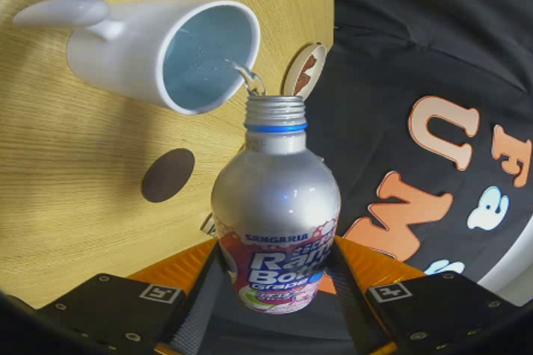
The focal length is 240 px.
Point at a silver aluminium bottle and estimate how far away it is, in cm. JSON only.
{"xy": [274, 199], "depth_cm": 9.5}
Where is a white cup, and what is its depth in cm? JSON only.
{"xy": [152, 48], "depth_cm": 9.3}
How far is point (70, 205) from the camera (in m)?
0.162
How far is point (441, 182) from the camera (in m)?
0.683
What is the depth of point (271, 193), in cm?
9.5
